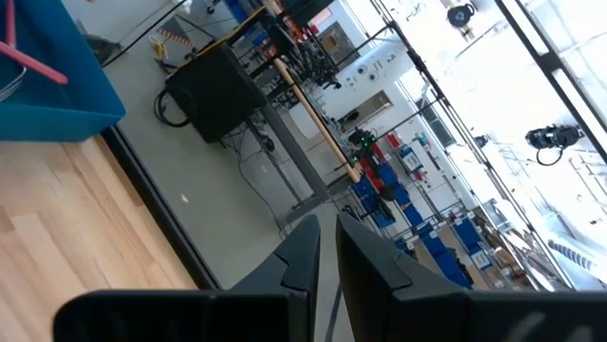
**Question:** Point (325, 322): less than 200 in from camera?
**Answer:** Yes

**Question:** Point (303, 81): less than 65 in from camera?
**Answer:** No

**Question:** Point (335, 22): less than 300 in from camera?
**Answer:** Yes

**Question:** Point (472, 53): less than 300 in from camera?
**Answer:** Yes

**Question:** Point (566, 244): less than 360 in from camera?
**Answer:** Yes

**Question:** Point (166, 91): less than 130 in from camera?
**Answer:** Yes

